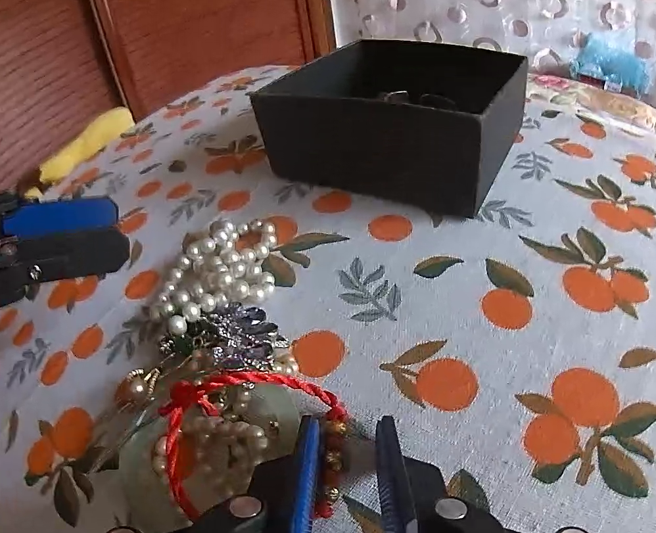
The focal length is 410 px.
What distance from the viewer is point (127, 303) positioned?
19.1 cm

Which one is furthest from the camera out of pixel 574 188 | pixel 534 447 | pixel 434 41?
pixel 434 41

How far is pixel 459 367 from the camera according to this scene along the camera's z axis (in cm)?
13.6

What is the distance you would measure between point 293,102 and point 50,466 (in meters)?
0.207

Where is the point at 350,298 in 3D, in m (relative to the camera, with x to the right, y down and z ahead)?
(0.009, 0.013, 0.167)

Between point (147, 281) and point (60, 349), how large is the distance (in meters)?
0.061

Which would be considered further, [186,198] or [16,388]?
[186,198]

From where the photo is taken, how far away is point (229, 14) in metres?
0.979

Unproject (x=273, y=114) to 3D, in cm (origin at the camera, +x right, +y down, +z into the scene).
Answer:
(-3.0, -8.4, 21.0)

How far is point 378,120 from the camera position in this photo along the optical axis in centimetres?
17.9

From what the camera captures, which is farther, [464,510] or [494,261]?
[494,261]

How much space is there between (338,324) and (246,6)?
1.203 meters

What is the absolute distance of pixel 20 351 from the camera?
18.3 centimetres

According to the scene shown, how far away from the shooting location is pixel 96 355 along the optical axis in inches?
6.68

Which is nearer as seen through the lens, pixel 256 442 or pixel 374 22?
pixel 256 442

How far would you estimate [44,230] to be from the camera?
0.162 m

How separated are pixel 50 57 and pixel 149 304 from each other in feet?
2.798

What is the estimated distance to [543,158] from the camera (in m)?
0.226

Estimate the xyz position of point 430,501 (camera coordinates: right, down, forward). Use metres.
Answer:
(0.021, 0.049, 0.073)

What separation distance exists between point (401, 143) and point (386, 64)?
136 mm

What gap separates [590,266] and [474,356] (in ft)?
0.258

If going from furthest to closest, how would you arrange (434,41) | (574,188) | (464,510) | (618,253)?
(434,41), (574,188), (618,253), (464,510)

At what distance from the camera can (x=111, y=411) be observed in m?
0.146
